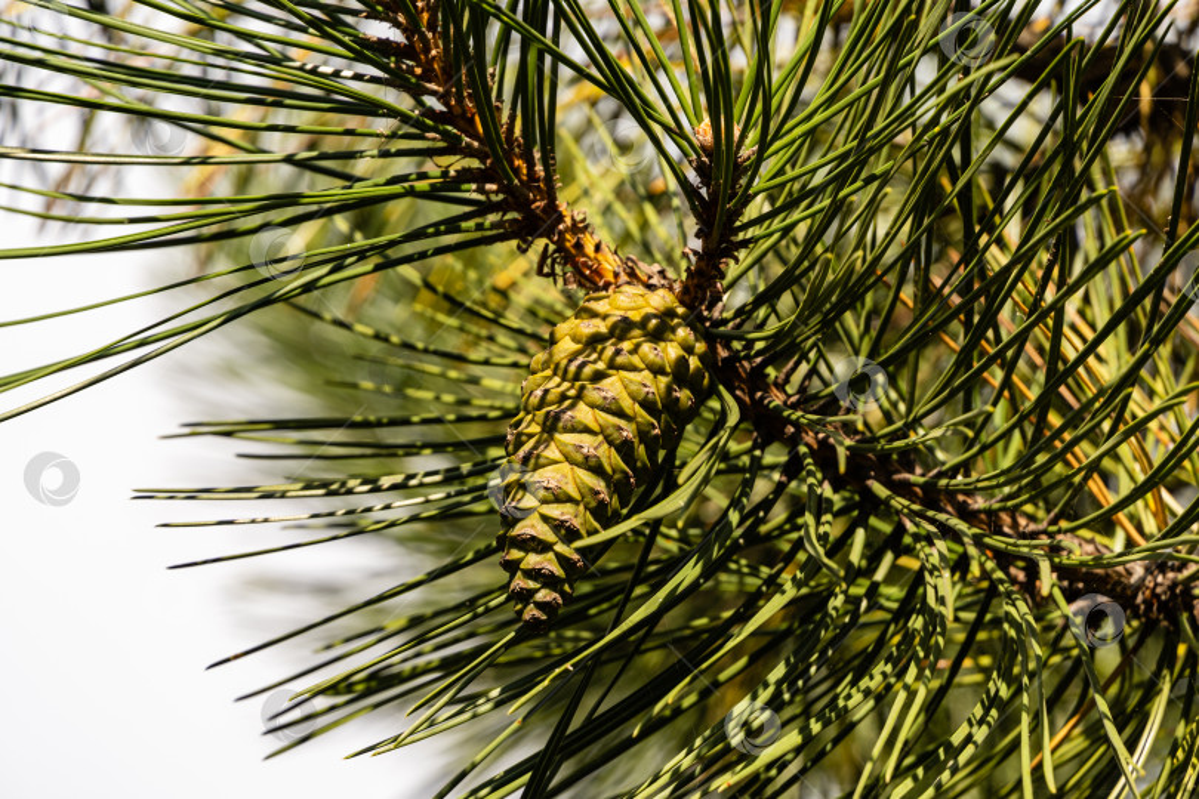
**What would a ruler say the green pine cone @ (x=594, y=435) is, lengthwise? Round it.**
3 in

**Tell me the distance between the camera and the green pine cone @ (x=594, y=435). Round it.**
12 in

